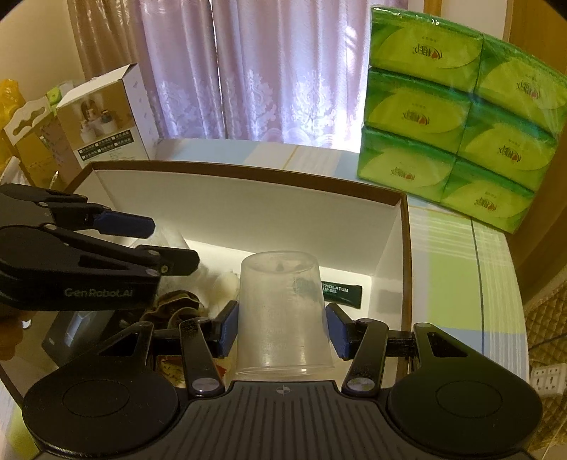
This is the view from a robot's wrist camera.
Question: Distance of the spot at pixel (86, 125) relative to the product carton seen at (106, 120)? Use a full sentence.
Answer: The vector from the product carton seen at (106, 120) to the spot at pixel (86, 125) has a length of 40 mm.

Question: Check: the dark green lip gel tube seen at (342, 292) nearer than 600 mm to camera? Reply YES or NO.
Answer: YES

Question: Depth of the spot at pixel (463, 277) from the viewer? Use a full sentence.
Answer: The distance from the camera to the spot at pixel (463, 277) is 259 mm.

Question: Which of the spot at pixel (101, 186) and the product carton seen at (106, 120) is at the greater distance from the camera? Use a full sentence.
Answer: Of the spot at pixel (101, 186) and the product carton seen at (106, 120), the one farther from the camera is the product carton seen at (106, 120).

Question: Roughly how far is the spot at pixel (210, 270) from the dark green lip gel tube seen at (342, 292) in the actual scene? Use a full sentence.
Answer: The actual distance between the spot at pixel (210, 270) and the dark green lip gel tube seen at (342, 292) is close to 142 mm.

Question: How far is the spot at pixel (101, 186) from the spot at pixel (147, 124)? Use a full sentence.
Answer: The segment joining the spot at pixel (101, 186) and the spot at pixel (147, 124) has a length of 192 mm.

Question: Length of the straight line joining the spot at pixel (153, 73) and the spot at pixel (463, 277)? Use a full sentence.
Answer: The segment joining the spot at pixel (153, 73) and the spot at pixel (463, 277) has a length of 1548 mm.

